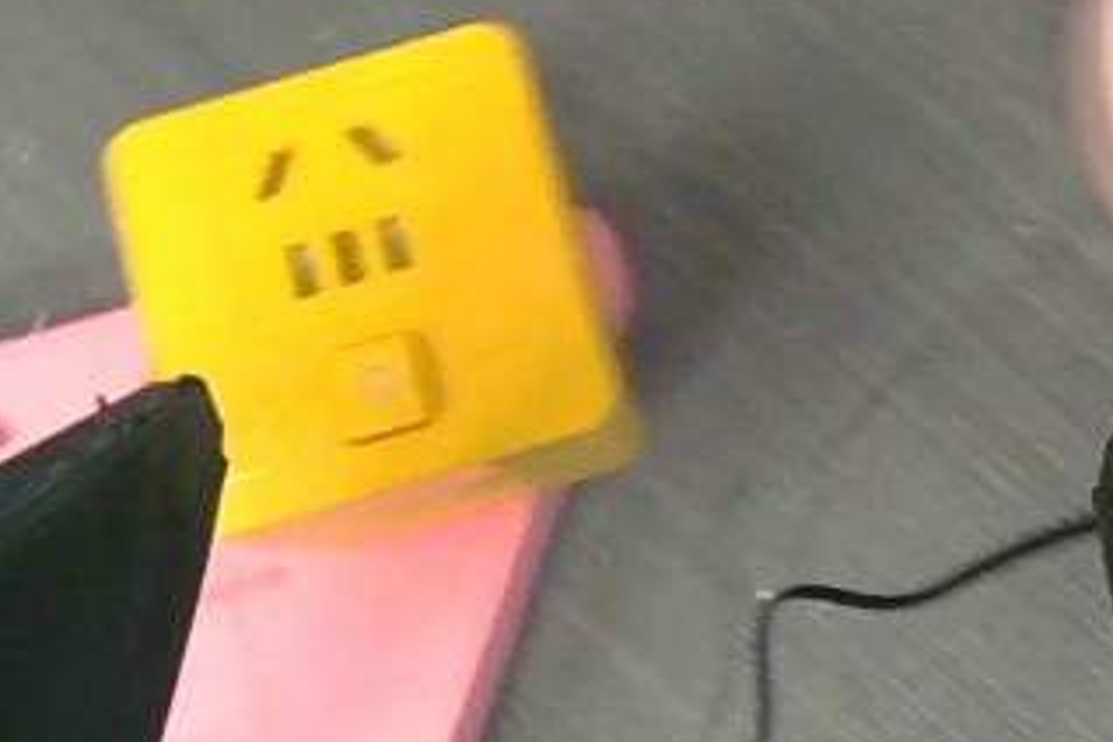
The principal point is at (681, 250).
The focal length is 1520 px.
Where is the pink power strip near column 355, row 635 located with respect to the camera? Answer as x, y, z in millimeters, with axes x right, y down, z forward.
(-54, 63, 249)
